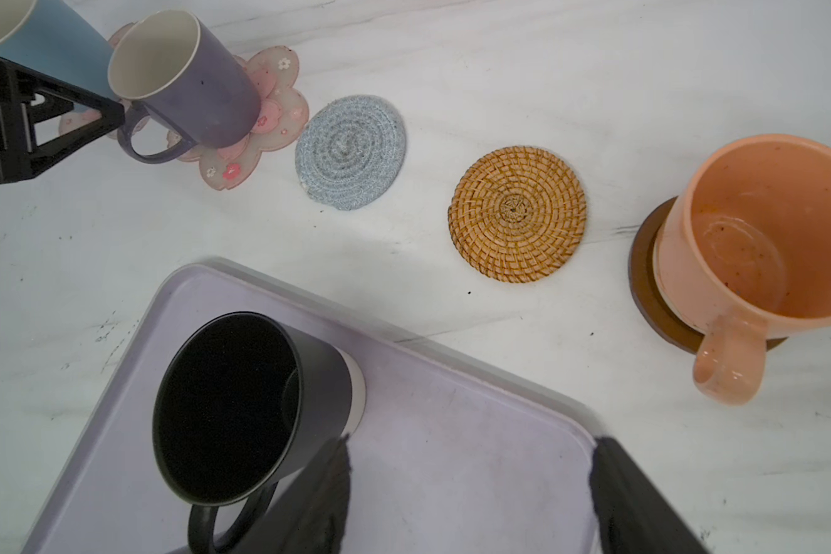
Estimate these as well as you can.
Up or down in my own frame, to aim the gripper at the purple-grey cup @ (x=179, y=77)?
up
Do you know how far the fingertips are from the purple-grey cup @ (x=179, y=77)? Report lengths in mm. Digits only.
368
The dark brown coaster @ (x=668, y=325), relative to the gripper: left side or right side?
right
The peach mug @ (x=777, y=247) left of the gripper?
Nope
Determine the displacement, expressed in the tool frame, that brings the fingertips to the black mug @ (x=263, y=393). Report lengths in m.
left by 0.145, down by 0.139, forward by 0.152
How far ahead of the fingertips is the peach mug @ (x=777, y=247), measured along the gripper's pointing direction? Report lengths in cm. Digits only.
17.6
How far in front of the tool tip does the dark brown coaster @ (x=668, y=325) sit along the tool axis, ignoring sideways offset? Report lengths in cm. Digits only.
16.3
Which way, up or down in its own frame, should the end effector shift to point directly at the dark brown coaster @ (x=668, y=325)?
down
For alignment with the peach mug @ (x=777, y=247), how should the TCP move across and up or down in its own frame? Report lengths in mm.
right by 197, down by 42
